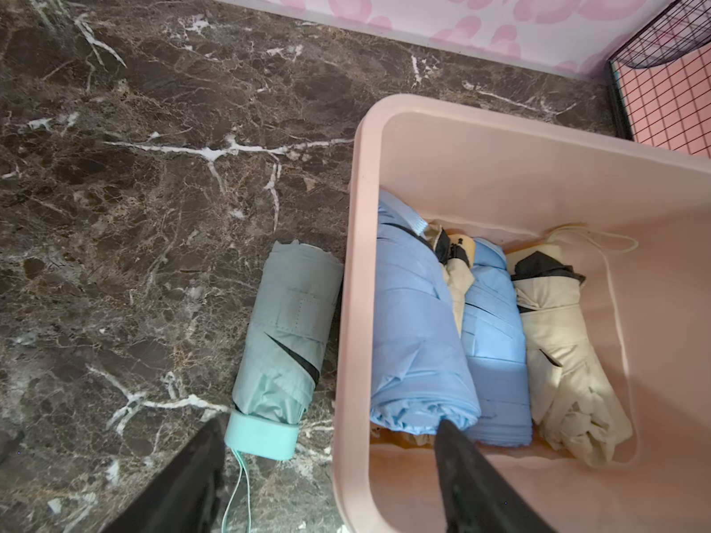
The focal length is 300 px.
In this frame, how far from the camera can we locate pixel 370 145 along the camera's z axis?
162mm

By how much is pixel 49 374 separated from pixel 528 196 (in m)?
0.396

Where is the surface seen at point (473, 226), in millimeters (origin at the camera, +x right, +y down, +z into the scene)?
(105, -34, 282)

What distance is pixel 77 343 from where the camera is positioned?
8.83 inches

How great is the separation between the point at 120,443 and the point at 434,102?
0.318 meters

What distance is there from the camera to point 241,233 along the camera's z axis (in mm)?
281

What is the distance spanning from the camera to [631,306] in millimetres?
287

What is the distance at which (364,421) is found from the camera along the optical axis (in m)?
0.125

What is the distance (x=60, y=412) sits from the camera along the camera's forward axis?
21.1 cm

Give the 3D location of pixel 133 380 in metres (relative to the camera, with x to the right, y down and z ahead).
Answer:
(-0.182, 0.087, 0.228)

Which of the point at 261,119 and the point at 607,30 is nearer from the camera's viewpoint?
the point at 261,119

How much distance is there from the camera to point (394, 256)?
7.22 inches

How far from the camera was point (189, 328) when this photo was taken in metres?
0.248

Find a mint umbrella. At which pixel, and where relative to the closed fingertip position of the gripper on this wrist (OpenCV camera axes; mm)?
(285, 336), offset (-46, 1, 134)

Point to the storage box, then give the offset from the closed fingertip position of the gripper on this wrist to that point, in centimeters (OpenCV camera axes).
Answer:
(354, 230), offset (0.8, -6.7, 5.3)

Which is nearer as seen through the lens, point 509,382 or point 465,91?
point 509,382

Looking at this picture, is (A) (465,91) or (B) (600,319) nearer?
(B) (600,319)

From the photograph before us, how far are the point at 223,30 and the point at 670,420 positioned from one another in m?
0.549

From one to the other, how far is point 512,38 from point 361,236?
1.453 ft
